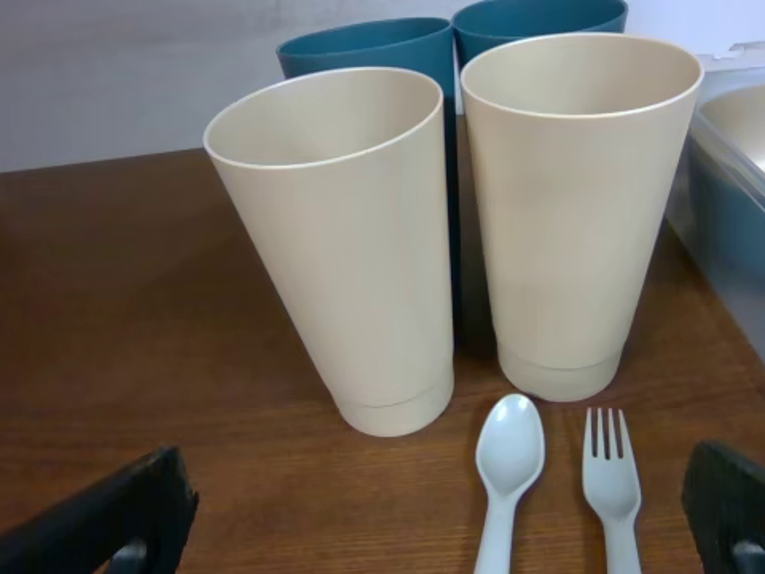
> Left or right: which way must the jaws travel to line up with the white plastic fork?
right
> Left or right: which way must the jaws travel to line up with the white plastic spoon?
right
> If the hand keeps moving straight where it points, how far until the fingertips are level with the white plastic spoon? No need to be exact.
13 centimeters
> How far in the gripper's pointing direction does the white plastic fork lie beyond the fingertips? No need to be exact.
11 centimeters
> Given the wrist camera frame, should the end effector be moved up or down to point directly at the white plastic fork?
down
